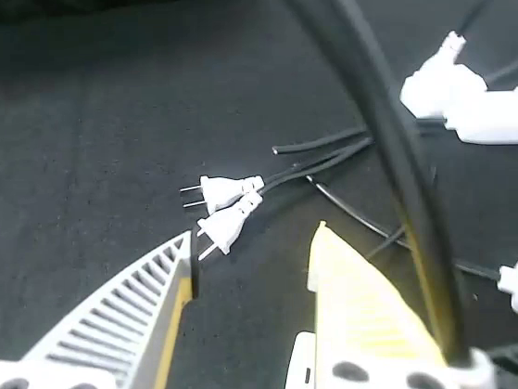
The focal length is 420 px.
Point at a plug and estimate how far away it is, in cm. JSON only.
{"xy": [220, 192], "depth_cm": 25.7}
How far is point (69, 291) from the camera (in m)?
0.233
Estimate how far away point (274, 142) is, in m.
0.294
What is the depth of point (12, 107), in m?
0.326
